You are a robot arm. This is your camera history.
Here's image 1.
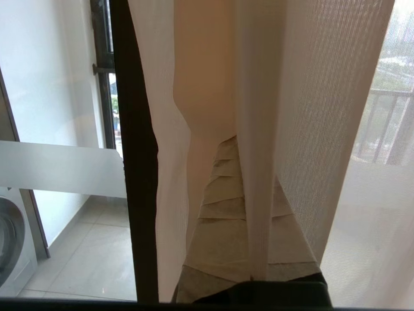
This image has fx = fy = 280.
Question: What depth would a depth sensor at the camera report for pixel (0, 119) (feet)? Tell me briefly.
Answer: About 4.4ft from the camera.

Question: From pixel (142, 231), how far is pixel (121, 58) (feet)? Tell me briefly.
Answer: Approximately 0.7ft.

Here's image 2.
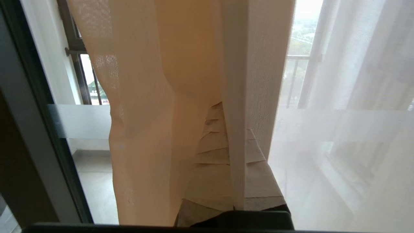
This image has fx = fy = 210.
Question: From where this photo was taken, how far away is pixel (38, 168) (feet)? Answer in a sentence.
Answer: It's roughly 1.2ft from the lens.

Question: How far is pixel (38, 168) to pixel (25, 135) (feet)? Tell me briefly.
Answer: About 0.2ft apart.

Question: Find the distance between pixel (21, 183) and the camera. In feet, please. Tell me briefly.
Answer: About 1.2ft from the camera.

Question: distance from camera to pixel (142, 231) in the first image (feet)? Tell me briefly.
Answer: Looks like 1.2ft.

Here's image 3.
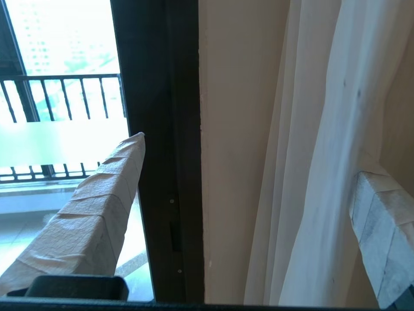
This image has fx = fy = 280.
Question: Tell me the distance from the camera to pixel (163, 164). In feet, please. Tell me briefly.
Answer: Close to 1.5ft.

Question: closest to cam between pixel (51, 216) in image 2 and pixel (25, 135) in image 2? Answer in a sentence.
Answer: The closer one is pixel (25, 135) in image 2.

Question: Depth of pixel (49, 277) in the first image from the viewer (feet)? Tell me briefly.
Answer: 5.2ft, roughly.

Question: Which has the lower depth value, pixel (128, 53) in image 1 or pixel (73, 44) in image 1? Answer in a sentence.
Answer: Pixel (128, 53) in image 1 sits closer.

